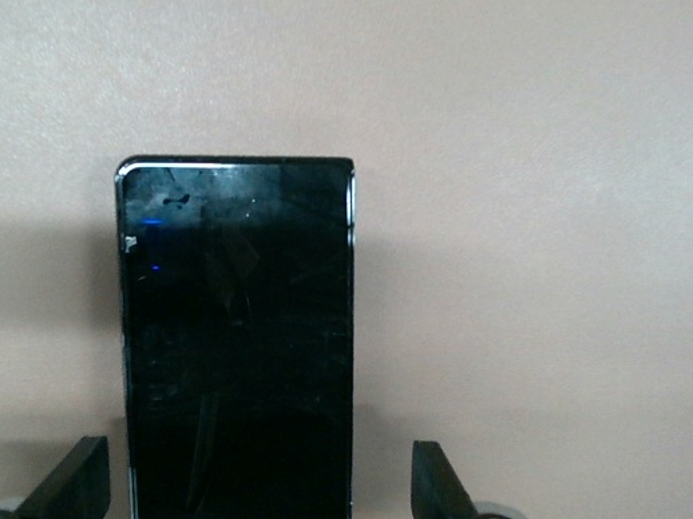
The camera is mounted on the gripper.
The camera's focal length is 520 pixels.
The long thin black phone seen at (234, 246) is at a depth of fourteen centimetres.
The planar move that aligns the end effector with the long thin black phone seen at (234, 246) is one centimetre to the left and seven centimetres up.
